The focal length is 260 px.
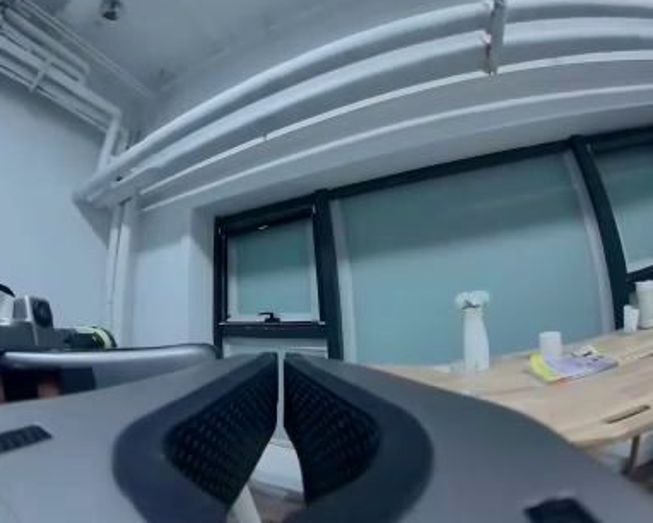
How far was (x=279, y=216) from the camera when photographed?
5.736 ft

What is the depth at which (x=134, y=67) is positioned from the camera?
159.9 cm

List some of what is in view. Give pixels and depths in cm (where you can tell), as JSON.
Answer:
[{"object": "cup", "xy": [549, 347]}, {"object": "white vase", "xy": [472, 334], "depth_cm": 91.1}, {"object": "yellow booklet", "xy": [583, 364]}]

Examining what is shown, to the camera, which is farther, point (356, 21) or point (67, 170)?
point (67, 170)

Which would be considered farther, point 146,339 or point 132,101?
point 132,101

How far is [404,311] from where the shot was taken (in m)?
1.491

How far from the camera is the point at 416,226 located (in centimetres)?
152.5

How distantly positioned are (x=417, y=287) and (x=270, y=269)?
97.5cm

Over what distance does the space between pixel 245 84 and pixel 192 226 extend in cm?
110.0

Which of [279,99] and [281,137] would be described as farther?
[281,137]

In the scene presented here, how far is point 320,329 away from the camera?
155.7 cm

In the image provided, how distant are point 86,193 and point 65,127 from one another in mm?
752

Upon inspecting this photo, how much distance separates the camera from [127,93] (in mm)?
1717

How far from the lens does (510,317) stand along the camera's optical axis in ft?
4.239

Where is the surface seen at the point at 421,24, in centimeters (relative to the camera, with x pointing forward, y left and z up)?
(73.1, -40.0, 88.1)

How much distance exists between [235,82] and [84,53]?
1451 mm

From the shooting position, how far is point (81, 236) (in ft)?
5.323

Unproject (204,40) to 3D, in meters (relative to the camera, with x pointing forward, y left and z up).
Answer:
(1.558, 0.997, 1.886)
